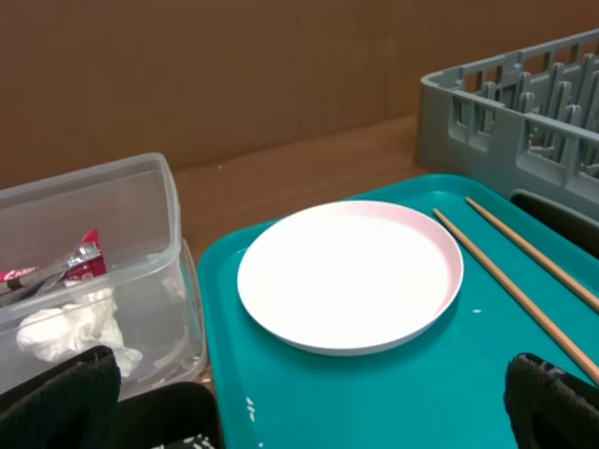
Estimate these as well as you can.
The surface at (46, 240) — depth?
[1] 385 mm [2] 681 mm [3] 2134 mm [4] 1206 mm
1

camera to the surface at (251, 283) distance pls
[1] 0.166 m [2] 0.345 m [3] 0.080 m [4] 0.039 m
2

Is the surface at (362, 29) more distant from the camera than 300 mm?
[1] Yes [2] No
1

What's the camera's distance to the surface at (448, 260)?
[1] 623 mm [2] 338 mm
2

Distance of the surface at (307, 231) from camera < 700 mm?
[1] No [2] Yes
2

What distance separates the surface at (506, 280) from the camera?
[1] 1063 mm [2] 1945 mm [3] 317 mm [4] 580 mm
3

